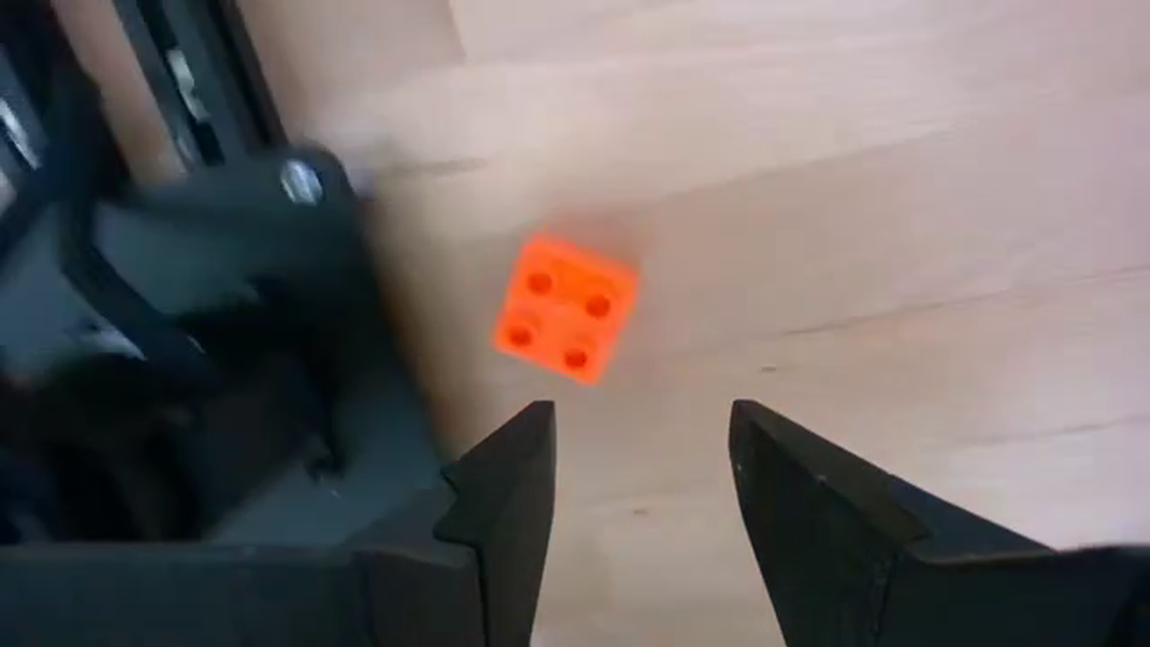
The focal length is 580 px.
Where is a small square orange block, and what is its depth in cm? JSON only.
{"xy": [566, 311], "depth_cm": 16.6}
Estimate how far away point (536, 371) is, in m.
0.197
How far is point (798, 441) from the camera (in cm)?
8.6
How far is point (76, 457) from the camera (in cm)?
11.1
